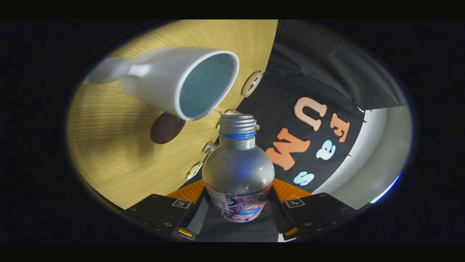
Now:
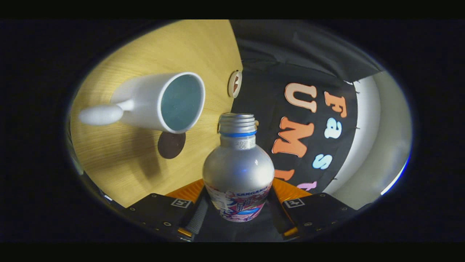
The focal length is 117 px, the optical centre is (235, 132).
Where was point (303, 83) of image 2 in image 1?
[317, 100]
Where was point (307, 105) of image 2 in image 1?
[312, 122]
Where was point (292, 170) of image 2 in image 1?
hidden
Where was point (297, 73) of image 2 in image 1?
[315, 88]
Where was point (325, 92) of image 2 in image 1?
[334, 114]
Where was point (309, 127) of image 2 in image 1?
[305, 143]
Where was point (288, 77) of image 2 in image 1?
[304, 90]
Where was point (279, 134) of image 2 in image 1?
[274, 143]
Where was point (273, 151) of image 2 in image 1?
hidden
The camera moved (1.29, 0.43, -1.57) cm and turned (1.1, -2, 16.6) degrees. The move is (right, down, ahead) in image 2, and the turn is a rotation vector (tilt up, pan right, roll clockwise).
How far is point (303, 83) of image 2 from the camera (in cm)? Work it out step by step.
In image 1: (317, 100)
Lens distortion: too large to triangulate
Depth by eye ≈ 72.4 cm
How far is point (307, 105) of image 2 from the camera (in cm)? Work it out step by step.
In image 1: (312, 122)
Lens distortion: too large to triangulate
Depth by eye ≈ 74.5 cm
